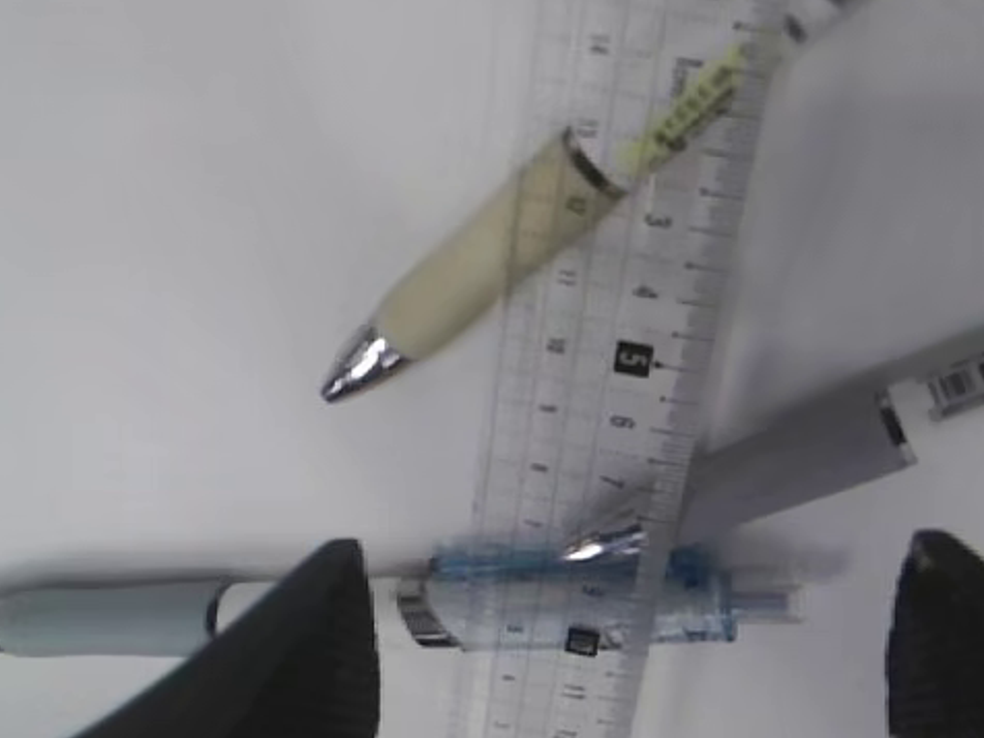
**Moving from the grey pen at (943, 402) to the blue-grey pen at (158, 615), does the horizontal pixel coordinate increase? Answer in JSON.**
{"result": "no"}

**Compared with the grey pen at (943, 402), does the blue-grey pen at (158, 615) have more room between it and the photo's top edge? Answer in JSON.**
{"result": "yes"}

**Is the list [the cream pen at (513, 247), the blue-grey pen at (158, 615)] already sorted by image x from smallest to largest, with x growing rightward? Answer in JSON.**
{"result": "no"}

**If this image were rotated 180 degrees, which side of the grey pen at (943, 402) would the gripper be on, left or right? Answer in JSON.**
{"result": "right"}

